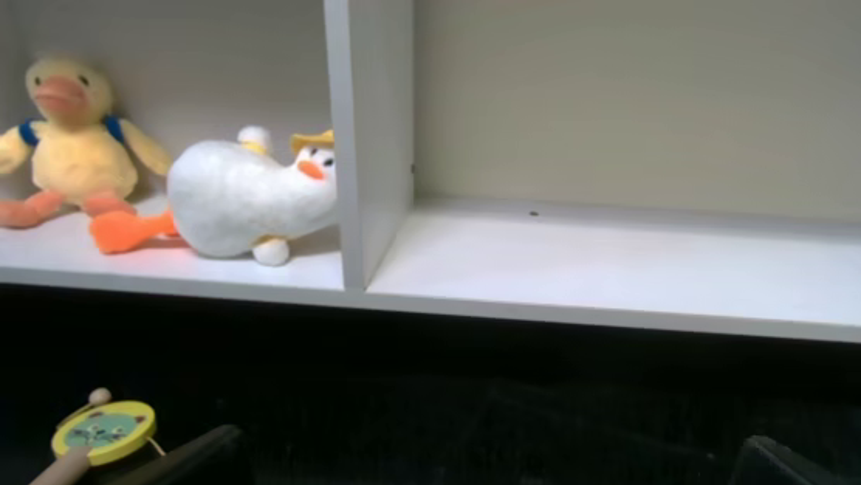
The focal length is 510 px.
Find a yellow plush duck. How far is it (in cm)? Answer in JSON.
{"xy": [84, 169], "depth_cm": 37.8}
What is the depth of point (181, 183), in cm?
31.3
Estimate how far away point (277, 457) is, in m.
0.313
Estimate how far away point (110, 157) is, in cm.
39.1
